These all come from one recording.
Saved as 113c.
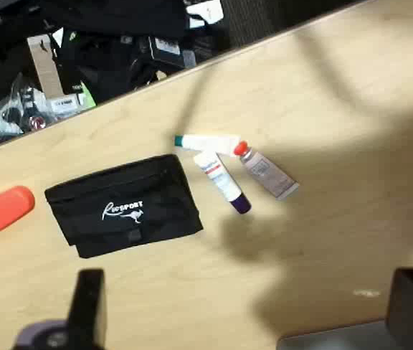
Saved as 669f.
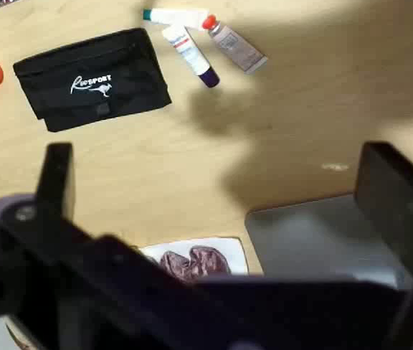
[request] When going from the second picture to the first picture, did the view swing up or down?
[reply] Up
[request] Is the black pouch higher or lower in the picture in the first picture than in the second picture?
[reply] Lower
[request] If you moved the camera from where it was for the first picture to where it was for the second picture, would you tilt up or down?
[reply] Down
